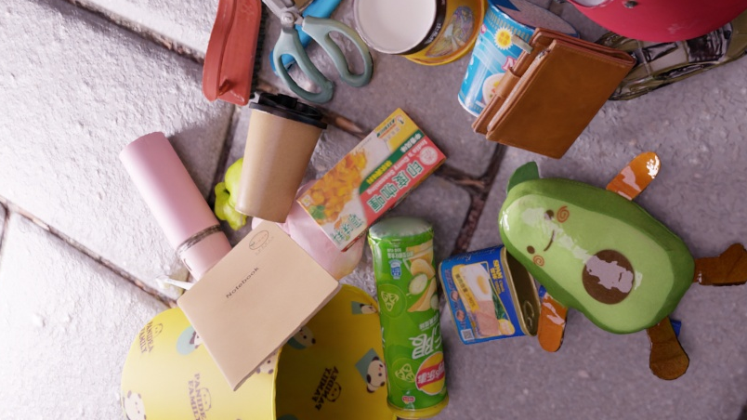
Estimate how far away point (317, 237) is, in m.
0.984
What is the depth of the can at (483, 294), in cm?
91.7
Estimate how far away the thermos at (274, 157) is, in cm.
98.1
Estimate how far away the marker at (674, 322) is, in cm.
88.1
